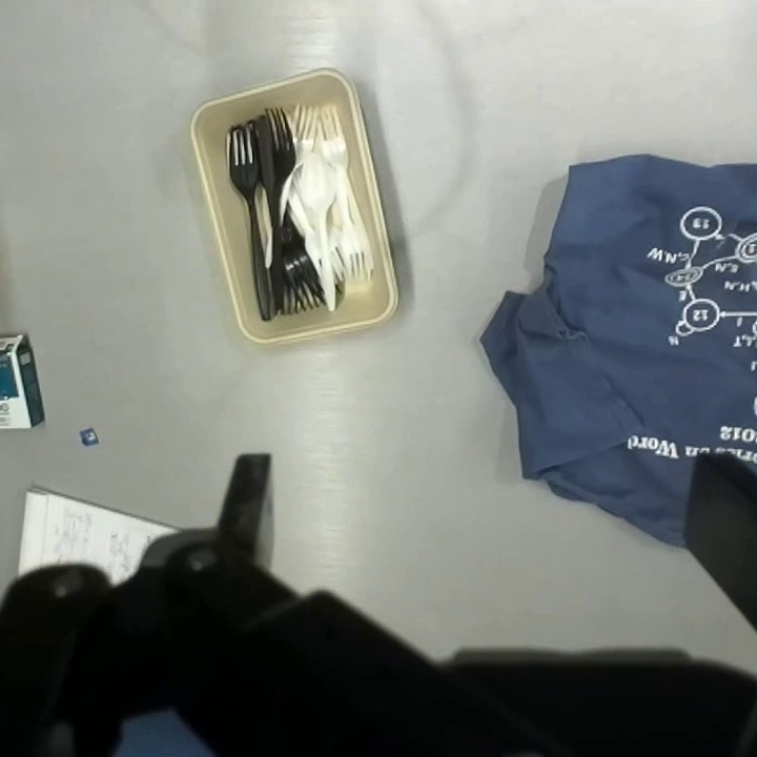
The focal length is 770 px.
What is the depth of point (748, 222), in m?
0.585
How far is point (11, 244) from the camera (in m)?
0.799
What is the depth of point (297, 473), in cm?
80.0
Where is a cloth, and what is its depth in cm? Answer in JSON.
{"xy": [654, 350], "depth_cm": 66.2}
